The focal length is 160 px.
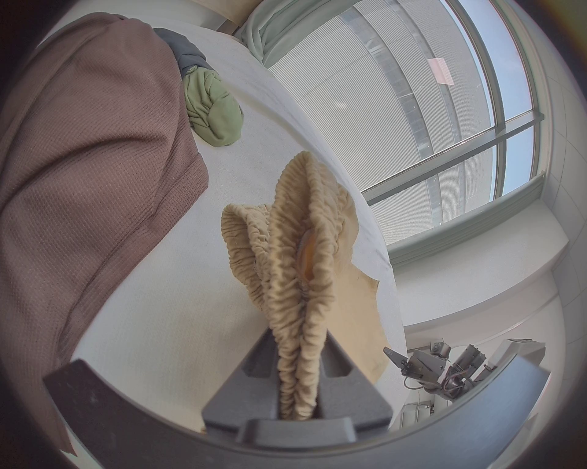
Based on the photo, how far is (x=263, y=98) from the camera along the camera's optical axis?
1.193 feet

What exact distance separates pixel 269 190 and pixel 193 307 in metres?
0.18

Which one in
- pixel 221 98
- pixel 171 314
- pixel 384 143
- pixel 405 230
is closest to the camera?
pixel 171 314

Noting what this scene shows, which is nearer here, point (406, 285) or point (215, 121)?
point (215, 121)

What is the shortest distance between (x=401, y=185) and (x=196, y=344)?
5.056 feet

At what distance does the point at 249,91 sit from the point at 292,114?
0.29 meters

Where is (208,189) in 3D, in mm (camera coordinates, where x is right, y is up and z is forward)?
(-88, 47, 150)

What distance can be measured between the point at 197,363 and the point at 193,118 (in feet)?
0.82

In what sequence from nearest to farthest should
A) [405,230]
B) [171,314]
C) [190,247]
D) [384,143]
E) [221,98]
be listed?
[171,314] → [190,247] → [221,98] → [384,143] → [405,230]

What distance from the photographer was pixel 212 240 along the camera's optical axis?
0.14m

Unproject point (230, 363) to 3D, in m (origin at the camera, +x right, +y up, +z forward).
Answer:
(-0.052, -0.106, 0.102)

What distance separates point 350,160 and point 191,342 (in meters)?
1.41

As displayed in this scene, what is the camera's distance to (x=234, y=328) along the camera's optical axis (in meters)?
0.12

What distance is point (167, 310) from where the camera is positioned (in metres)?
0.09

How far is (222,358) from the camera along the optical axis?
0.10 metres

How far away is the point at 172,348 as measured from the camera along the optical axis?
0.253 ft

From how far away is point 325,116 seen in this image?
95.9 centimetres

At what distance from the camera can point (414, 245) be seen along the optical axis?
1.50 metres

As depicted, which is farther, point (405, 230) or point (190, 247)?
point (405, 230)

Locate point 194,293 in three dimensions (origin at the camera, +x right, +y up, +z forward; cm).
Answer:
(-7.7, -4.6, 10.7)

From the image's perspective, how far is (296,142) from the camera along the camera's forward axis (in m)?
0.41

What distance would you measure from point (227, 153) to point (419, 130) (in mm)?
1466
